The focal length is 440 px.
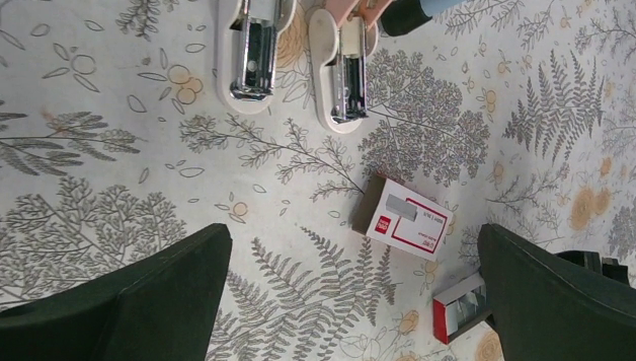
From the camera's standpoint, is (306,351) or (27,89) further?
(306,351)

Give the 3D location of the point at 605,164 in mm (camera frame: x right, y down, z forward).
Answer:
(300, -16, 424)

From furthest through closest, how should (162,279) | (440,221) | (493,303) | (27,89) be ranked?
(440,221) > (27,89) > (493,303) > (162,279)

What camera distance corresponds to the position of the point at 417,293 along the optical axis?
313mm

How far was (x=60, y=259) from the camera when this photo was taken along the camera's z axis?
194 millimetres

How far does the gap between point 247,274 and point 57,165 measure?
103 millimetres

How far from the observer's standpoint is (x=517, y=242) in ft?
0.379

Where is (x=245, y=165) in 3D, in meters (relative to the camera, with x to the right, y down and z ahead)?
(-0.036, -0.008, 0.228)

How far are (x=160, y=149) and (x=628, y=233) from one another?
20.97 inches

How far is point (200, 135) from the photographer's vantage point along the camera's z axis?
213 mm

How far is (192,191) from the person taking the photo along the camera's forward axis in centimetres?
21.7

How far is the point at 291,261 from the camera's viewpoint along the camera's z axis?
253 mm

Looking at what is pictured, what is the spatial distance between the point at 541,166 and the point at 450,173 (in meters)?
0.117

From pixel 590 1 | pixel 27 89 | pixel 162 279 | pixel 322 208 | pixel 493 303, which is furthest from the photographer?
pixel 590 1

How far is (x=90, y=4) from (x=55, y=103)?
0.042 metres

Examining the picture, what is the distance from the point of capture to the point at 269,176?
9.28 inches

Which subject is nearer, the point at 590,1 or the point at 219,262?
the point at 219,262

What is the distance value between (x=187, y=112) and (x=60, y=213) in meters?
0.067

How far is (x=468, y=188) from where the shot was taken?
319 millimetres

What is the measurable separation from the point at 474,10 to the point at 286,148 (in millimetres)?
168

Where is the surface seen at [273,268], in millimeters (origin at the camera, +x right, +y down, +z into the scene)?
(-24, 49, 248)

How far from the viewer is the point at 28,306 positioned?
84 millimetres

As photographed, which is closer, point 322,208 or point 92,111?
point 92,111
